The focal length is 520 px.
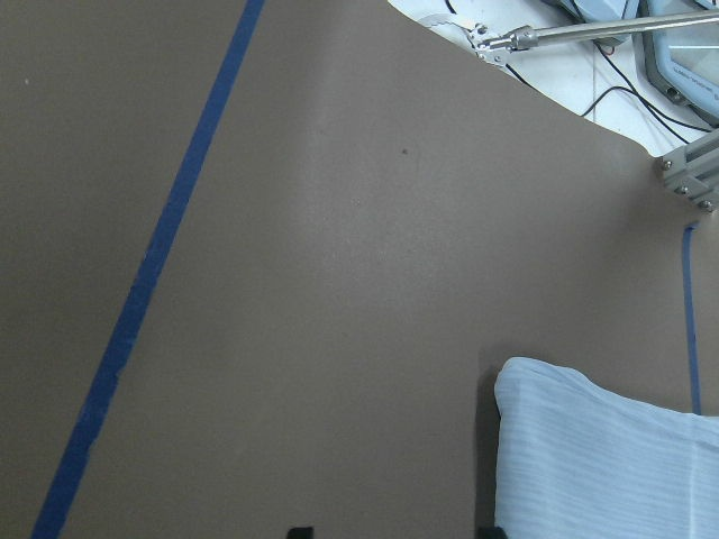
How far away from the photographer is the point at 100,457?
22.0cm

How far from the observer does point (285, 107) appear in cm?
31.6

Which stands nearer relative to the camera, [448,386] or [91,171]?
[91,171]

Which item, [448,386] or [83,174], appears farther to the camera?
[448,386]

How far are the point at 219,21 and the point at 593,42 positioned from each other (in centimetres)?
55.0

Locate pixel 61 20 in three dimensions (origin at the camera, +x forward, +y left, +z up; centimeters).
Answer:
(27.1, 15.6, 13.1)

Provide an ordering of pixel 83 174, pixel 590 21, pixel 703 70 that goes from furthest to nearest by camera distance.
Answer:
pixel 703 70
pixel 590 21
pixel 83 174

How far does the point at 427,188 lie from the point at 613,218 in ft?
0.58

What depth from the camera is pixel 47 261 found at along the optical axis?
234 millimetres

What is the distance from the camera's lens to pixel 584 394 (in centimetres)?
33.2

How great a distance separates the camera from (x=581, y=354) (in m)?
0.36

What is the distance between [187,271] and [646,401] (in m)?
0.33

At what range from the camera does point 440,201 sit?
1.142 ft

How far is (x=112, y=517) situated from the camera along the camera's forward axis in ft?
0.71

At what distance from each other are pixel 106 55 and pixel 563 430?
1.122ft

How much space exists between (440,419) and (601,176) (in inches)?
10.26

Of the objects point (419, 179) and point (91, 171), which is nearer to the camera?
point (91, 171)

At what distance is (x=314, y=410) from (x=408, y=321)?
78mm

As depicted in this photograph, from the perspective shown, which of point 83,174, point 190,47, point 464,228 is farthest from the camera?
point 464,228

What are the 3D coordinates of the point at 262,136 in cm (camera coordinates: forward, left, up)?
(30.3, 5.7, 7.9)

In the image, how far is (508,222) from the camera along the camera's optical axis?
1.212 feet

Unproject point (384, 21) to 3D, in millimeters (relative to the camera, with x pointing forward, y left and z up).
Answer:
(376, -18, 181)

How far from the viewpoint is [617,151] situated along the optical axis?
0.45m
